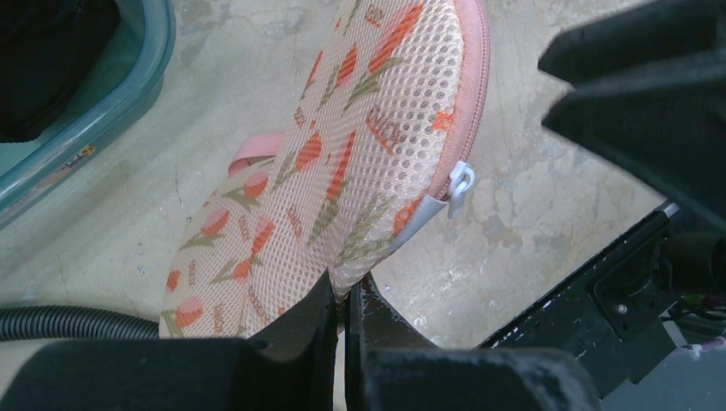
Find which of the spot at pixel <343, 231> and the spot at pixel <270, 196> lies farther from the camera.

The spot at pixel <270, 196> is further.

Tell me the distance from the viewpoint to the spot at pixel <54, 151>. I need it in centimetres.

Looks like 22.7 cm.

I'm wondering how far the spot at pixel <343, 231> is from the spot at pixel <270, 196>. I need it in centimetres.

It's about 7.5 cm.

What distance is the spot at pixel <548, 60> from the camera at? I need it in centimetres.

Somewhere near 12.7 cm.

